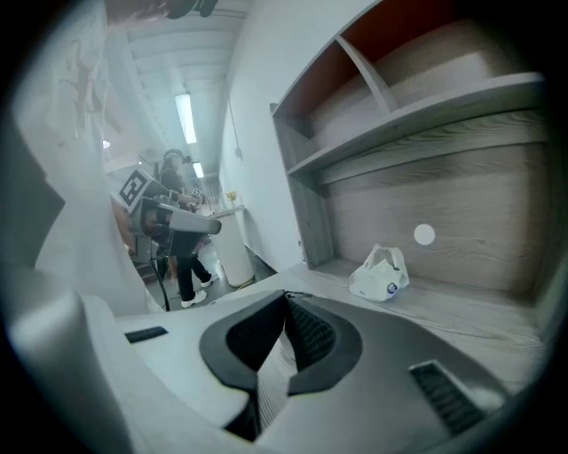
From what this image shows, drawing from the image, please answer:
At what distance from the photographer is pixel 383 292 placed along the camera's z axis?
231 millimetres

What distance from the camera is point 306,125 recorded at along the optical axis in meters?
0.436

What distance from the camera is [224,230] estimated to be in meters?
1.241

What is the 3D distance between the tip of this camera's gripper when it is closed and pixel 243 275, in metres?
1.437

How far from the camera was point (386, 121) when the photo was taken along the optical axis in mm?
140

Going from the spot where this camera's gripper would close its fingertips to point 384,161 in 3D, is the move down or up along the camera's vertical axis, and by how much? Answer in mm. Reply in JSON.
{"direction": "up", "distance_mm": 203}

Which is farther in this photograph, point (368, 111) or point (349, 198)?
point (349, 198)

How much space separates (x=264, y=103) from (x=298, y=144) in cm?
54.2

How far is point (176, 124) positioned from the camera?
5.537 ft

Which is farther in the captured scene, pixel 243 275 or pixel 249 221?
pixel 249 221

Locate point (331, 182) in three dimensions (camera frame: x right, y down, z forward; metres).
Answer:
(0.159, -0.143, 0.423)

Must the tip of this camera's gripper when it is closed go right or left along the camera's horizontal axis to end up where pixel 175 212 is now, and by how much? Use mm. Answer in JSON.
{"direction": "left", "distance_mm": 161}

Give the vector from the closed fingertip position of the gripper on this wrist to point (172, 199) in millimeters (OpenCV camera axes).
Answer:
(-215, -102, 111)

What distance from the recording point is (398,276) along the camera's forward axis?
223mm

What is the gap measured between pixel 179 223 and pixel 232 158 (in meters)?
1.838

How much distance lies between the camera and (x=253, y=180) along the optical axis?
1.174 m

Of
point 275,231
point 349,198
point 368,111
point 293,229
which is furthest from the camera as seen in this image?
point 275,231

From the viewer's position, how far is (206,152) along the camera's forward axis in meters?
3.023

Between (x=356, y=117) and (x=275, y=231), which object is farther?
(x=275, y=231)

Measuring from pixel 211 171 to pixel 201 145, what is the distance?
132.0 centimetres

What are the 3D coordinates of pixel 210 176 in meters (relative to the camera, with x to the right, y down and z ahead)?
(-2.457, -1.597, 3.996)

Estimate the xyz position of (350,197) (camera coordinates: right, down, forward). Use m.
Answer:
(0.205, -0.085, 0.386)

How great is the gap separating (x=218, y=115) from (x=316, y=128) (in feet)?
8.625

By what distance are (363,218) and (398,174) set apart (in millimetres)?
160

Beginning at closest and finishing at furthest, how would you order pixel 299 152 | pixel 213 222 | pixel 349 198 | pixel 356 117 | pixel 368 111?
pixel 213 222 → pixel 368 111 → pixel 356 117 → pixel 349 198 → pixel 299 152

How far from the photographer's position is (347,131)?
1.041 ft

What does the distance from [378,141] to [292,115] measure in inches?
12.81
